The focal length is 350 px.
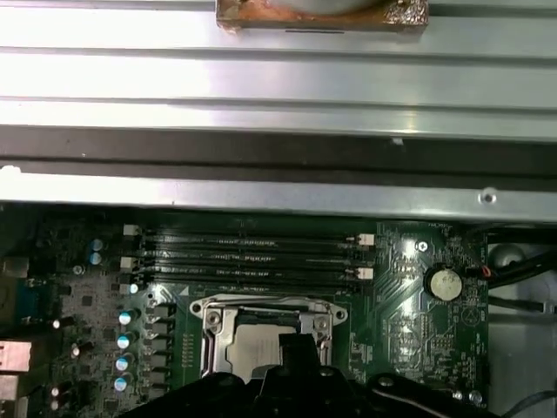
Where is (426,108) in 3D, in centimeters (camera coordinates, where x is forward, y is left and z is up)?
(25.9, -11.2, 7.8)

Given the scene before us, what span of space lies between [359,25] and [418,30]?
1.79 inches

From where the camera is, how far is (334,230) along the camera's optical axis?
22.6 centimetres

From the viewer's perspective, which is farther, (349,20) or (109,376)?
(349,20)

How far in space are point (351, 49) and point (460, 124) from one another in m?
0.100

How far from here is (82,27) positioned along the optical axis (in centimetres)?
26.8

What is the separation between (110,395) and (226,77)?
9.34 inches

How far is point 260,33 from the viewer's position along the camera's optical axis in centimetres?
26.3

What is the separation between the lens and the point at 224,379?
4.16 inches

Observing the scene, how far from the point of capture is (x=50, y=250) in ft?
0.762

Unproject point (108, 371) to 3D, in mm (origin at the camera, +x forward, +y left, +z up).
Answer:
(225, 111, -105)

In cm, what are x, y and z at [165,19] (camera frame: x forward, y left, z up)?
(26.7, 8.6, 15.0)

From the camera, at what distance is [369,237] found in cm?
21.0

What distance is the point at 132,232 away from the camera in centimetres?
21.4

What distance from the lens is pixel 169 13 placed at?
0.876ft

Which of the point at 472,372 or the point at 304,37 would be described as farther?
the point at 304,37

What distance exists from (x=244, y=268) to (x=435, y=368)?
13.9cm

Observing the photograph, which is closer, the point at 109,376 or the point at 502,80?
the point at 109,376

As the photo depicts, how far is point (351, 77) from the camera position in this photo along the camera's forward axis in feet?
0.857

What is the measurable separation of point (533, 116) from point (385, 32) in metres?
0.127

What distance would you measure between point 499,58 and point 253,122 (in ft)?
0.629
